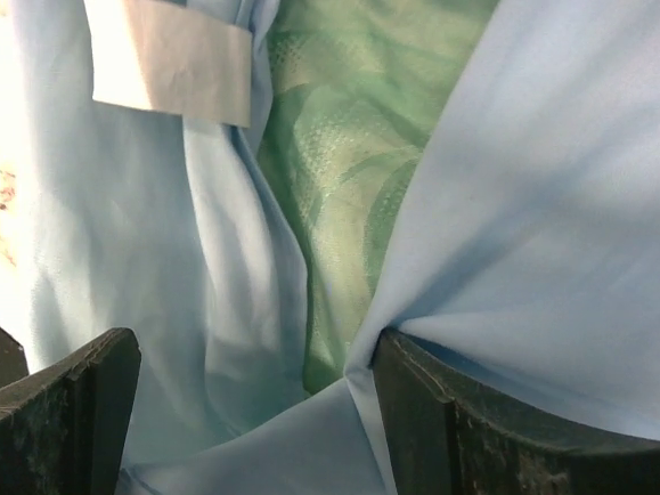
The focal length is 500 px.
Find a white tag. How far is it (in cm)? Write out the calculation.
Location: (172, 57)
Edges: (92, 45), (249, 72)
Span in the image = √((249 - 92)² + (72 - 45)²) = 159 px
Real span ≈ 4.7 cm
Distance from the camera = focal length × real span / span in the image = 500 × 4.7 / 159 = 14.8 cm
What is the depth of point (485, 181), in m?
0.137
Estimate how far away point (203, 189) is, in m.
0.162
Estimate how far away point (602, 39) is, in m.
0.121
